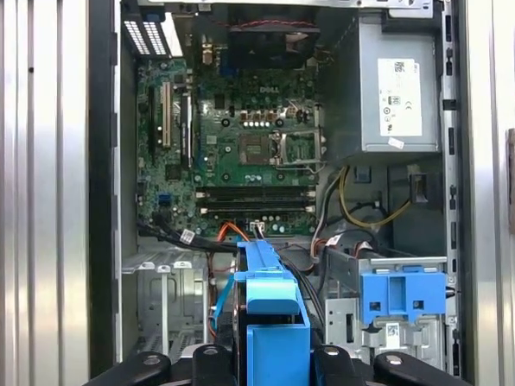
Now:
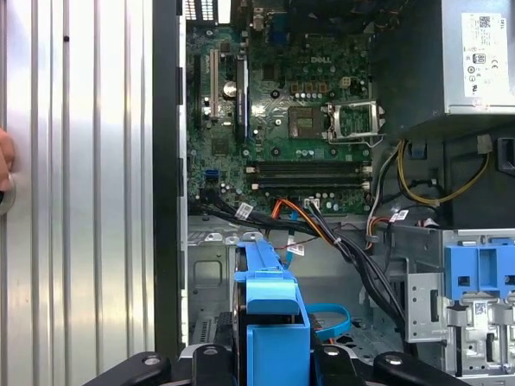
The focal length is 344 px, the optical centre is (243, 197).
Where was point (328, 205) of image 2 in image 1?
[275, 227]
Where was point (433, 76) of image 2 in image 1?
[355, 115]
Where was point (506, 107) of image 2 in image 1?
[419, 145]
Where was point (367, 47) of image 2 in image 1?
[314, 77]
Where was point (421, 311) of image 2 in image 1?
[337, 333]
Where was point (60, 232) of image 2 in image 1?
[25, 251]
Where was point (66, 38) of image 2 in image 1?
[30, 69]
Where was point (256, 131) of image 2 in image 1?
[206, 158]
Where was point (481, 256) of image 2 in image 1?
[393, 283]
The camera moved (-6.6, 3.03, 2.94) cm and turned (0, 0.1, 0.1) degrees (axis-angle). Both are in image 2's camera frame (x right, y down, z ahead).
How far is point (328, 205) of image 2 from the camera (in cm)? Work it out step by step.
In image 1: (275, 227)
Lens distortion: small
Corrected for the turn = (275, 227) rotated by (0, -0.1, -0.1) degrees = (274, 227)
Parallax in x = 274 - 328 = -54 px
Pixels from centre = 274 - 243 = 31 px
Depth = (focal length * move right - pixels from centre * move ahead) / parallax = (344 * (-6.6) - 31 * 2.94) / (-54) = (-2270.4 - 91.14) / (-54) = -2361.54 / (-54) = 43.7 cm
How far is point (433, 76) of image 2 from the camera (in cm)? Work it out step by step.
In image 1: (355, 115)
Lens distortion: small
Corrected for the turn = (355, 115) rotated by (0, -0.1, -0.1) degrees = (354, 115)
Parallax in x = 354 - 433 = -79 px
Pixels from centre = 354 - 243 = 111 px
Depth = (focal length * move right - pixels from centre * move ahead) / parallax = (344 * (-6.6) - 111 * 2.94) / (-79) = (-2270.4 - 326.34) / (-79) = -2596.74 / (-79) = 32.9 cm
